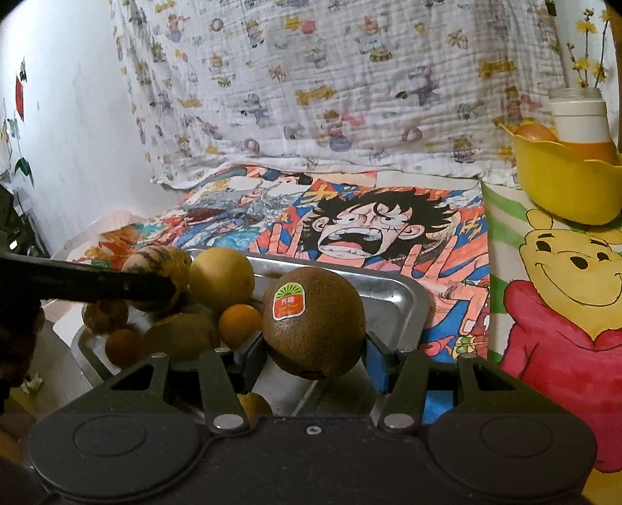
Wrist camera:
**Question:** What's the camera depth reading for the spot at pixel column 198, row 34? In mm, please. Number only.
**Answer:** 435

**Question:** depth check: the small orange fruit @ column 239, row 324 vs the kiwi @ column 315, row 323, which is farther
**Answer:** small orange fruit

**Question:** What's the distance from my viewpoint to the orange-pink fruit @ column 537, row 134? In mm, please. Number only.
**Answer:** 257

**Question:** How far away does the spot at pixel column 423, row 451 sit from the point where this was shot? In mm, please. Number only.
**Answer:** 45

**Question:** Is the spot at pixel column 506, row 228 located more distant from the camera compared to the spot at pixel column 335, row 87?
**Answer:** No

